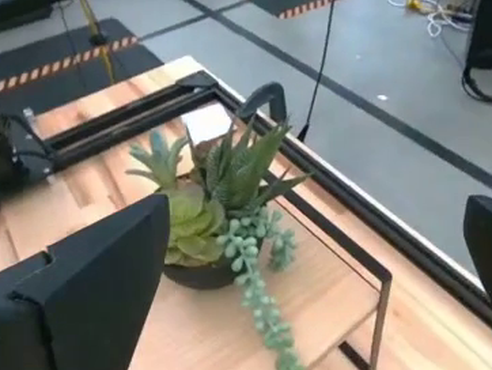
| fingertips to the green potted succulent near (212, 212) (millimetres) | 228 |
